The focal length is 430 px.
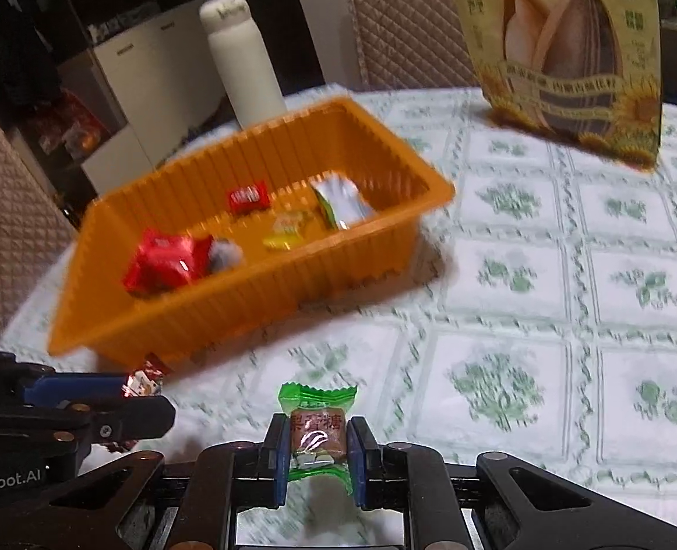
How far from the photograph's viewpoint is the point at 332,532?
181mm

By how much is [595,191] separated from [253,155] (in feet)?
0.997

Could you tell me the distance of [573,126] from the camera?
0.354m

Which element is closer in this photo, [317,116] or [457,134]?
[317,116]

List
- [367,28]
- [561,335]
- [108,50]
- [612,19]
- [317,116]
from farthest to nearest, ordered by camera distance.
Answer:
[108,50], [367,28], [317,116], [612,19], [561,335]

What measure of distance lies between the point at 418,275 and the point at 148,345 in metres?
0.186

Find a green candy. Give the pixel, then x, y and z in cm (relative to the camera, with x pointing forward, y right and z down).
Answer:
(318, 432), at (12.9, -0.6, 4.9)

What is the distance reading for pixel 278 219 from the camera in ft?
1.168

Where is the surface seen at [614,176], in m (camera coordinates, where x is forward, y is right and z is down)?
(0.324, 0.245, -0.094)

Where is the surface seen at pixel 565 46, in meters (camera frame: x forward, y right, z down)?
(0.299, 0.193, -0.200)

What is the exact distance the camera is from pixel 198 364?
0.278 metres

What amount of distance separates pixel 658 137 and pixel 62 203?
7.916 feet

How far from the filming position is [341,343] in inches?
10.40

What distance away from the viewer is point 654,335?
0.211m

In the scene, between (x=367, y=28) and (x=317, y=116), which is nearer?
(x=317, y=116)

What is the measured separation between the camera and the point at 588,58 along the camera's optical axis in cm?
29.2

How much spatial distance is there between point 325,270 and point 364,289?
0.036 metres

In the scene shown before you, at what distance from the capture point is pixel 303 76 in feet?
9.814
